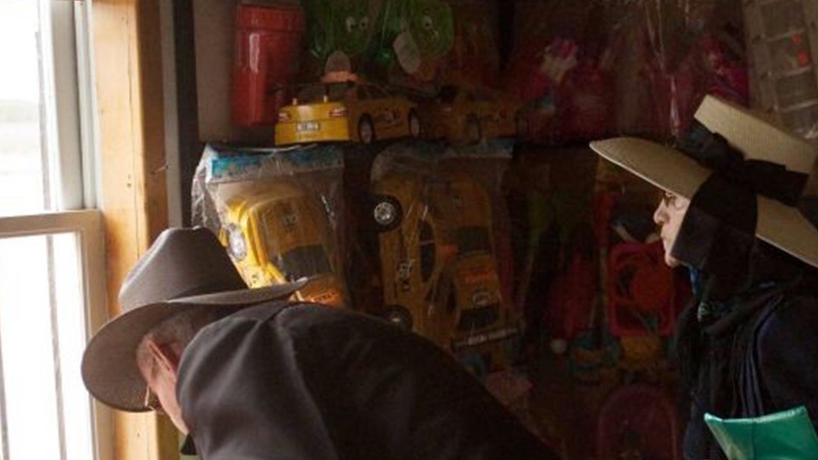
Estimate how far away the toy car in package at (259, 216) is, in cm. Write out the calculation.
Edge pixels: (300, 147), (300, 299)
Physical size: about 28.9 cm
Size in the image = 299 - 147 = 152 px
Focal length: about 1840 px
Distance = focal length * physical size / size in the image = 1840 * 28.9 / 152 = 349.8 cm
